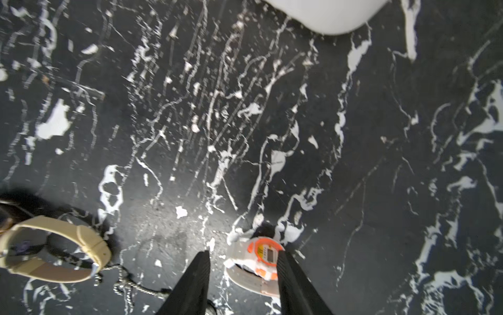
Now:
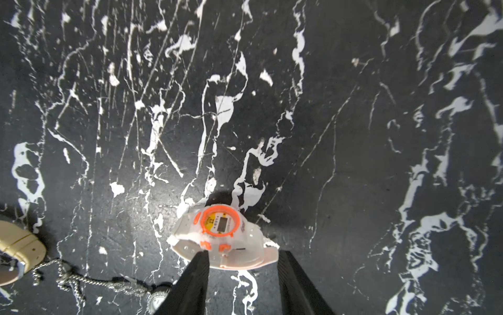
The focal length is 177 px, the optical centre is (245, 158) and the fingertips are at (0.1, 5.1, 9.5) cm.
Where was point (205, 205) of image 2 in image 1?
[252, 235]
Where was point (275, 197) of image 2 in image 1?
[311, 237]
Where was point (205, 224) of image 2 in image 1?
[258, 253]
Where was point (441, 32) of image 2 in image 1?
[450, 126]
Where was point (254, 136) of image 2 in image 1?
[299, 185]
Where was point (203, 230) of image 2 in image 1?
[258, 258]
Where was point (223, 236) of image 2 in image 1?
[275, 266]
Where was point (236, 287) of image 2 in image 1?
[268, 313]
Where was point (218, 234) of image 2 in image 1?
[269, 264]
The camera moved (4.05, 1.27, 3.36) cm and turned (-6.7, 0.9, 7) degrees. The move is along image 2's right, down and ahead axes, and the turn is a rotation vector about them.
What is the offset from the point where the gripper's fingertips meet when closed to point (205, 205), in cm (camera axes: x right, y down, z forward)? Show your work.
Match in image 1: (252, 235)
Lens distortion: small
Corrected for the turn = (252, 235) rotated by (6.7, -0.9, -7) degrees = (257, 210)
Disparity in x = 257 - 205 = 52 px
Pixels from centre = 257 - 245 = 12 px
Depth = (focal length * move right - pixels from centre * move ahead) / disparity = (177 * 4.05 - 12 * 3.36) / 52 = (716.85 - 40.32) / 52 = 676.53 / 52 = 13.0 cm
Right of the camera: about -3.0 cm
Down from the camera: about 3.2 cm
From the fingertips = (right, down, depth) - fingertips = (-3.0, 3.2, 13.0) - (0.1, 5.1, 9.5) = (-3.1, -1.9, 3.5) cm
Would closing now pinch that exact spot? no
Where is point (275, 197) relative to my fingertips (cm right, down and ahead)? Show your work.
Match in image 1: (311, 237)
Lens distortion: small
Corrected for the turn = (311, 237) rotated by (6.7, -0.9, -7) degrees = (313, 205)
Disparity in x = 313 - 275 = 38 px
Pixels from centre = 313 - 245 = 68 px
Depth = (focal length * move right - pixels from centre * move ahead) / disparity = (177 * 4.05 - 68 * 3.36) / 38 = (716.85 - 228.48) / 38 = 488.37 / 38 = 12.9 cm
Right of the camera: about 2.2 cm
Down from the camera: about 2.6 cm
From the fingertips = (right, down, depth) - fingertips = (2.2, 2.6, 12.9) - (0.1, 5.1, 9.5) = (2.1, -2.5, 3.4) cm
Would closing now pinch that exact spot? no
